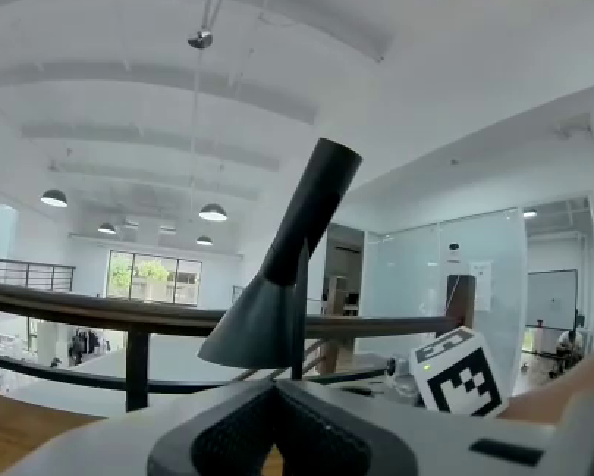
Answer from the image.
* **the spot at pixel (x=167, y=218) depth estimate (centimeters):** 625
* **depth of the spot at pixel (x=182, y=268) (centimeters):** 633
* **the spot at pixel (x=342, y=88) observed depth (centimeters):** 288
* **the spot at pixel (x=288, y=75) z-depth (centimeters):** 277
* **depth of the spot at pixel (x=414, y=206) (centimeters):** 384
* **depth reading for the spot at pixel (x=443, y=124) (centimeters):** 145
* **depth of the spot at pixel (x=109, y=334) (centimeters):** 604
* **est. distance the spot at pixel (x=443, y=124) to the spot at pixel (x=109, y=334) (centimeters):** 1019
